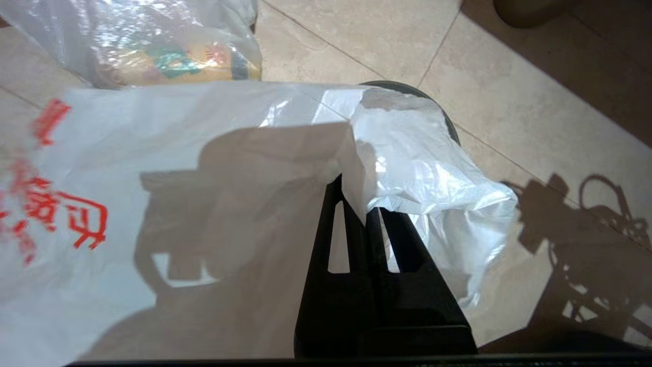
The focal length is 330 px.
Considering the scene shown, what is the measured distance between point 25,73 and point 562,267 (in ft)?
2.779

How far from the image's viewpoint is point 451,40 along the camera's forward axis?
55.0cm

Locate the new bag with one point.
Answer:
(77, 219)

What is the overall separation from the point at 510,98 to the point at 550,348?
1.417ft

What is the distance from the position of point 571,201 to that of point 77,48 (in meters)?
0.765

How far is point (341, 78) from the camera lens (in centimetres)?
51.3

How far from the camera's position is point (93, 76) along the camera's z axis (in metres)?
0.390

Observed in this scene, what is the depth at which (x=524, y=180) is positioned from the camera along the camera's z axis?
0.566 meters

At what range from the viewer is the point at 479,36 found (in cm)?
56.0

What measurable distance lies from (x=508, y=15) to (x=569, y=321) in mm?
533

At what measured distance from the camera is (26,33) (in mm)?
378

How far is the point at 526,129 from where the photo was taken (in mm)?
570

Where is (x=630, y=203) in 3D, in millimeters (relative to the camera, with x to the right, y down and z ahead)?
(558, 30, 603)

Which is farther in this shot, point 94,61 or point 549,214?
point 549,214

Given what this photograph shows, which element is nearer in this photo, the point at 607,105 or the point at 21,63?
the point at 21,63

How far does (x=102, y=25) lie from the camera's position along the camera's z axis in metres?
0.379

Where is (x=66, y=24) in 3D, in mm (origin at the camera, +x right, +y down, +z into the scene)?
(-287, -181, 372)
